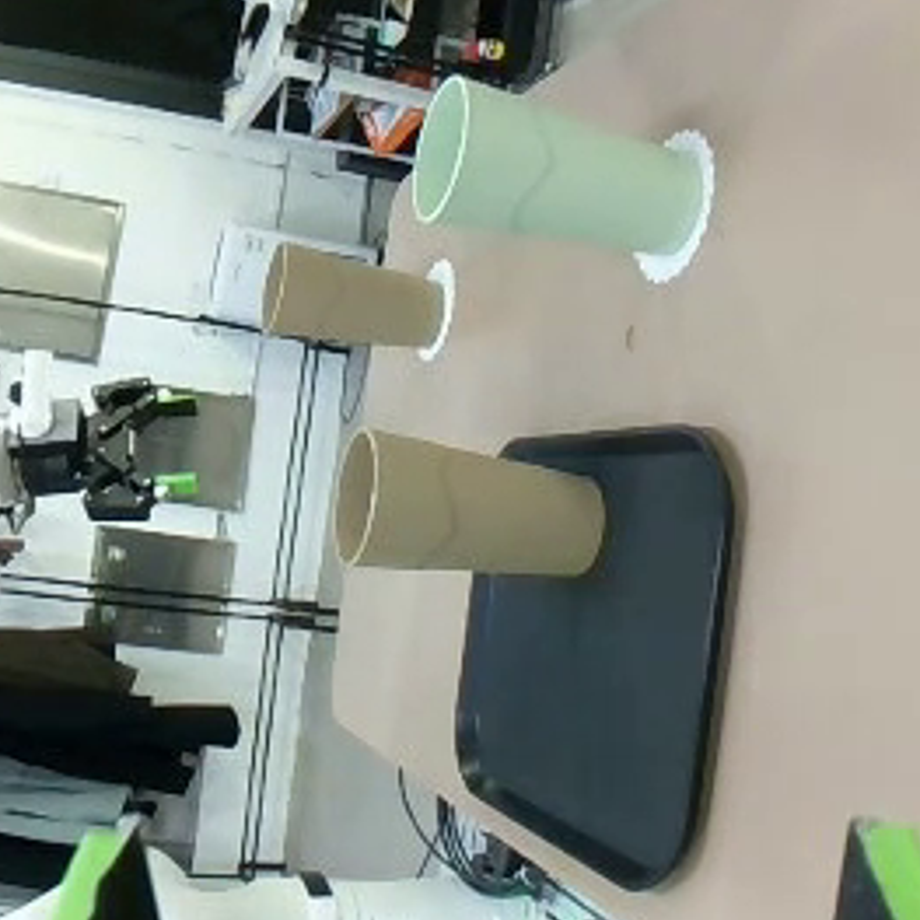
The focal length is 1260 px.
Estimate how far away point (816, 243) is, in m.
0.615
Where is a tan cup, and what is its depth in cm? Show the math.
Pixel: (418, 501)
Opposite edges: (337, 498), (602, 509)
Apparent size = sqrt((602 - 337)^2 + (509 - 498)^2) = 265 px
Actual size ≈ 17.0 cm
Distance from the camera = focal length * actual size / apparent size = 1260 * 17.0 / 265 = 80.8 cm
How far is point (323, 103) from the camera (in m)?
3.763
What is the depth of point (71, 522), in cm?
447.5
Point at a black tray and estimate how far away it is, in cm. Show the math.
Pixel: (589, 673)
Opposite edges: (570, 856), (617, 432)
Apparent size = sqrt((617 - 570)^2 + (856 - 432)^2) = 427 px
Actual size ≈ 26.9 cm
Distance from the camera = focal length * actual size / apparent size = 1260 * 26.9 / 427 = 79.4 cm
